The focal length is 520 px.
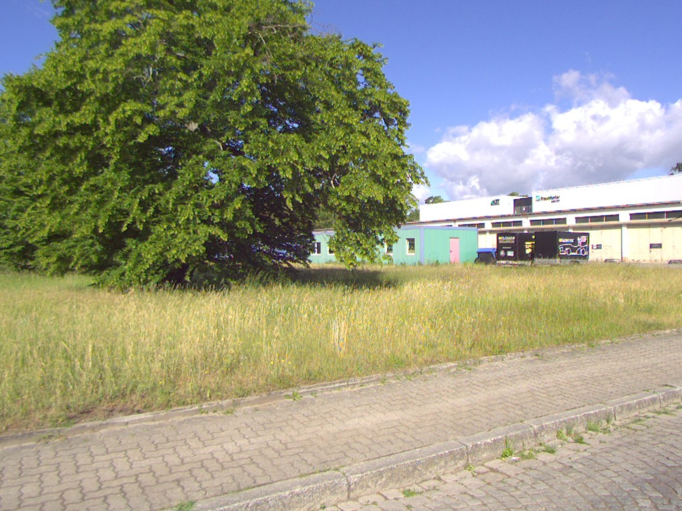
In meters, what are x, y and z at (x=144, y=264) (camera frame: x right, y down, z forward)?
(-5.94, 0.26, 15.43)

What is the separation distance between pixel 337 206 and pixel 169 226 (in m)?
4.27

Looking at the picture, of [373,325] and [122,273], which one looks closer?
[373,325]

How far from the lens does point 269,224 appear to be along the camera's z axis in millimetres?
19606

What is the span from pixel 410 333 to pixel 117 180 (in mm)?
11656

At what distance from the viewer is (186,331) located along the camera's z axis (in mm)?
6397

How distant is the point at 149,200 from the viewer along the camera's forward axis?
15976mm

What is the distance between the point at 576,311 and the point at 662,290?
5.27m

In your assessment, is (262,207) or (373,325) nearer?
(373,325)

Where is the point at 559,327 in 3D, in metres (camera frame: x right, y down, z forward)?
(3.35, 1.05, 8.05)

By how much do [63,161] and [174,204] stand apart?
195 inches

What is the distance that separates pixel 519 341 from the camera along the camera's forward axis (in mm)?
7292

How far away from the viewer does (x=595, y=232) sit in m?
56.4

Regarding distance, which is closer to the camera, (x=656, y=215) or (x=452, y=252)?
(x=452, y=252)

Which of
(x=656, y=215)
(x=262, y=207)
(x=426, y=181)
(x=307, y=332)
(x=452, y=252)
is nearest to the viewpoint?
(x=307, y=332)

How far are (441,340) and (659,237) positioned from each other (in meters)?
53.0

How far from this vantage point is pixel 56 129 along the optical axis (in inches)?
675

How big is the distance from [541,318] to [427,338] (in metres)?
2.41

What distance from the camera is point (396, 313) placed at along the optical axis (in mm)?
7824

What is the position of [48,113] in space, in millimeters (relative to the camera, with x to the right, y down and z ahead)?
(-8748, -4087, 15122)

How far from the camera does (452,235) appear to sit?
39338 mm

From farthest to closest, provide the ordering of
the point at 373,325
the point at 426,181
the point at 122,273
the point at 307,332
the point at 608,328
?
1. the point at 426,181
2. the point at 122,273
3. the point at 608,328
4. the point at 373,325
5. the point at 307,332

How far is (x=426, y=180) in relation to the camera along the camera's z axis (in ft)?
63.9
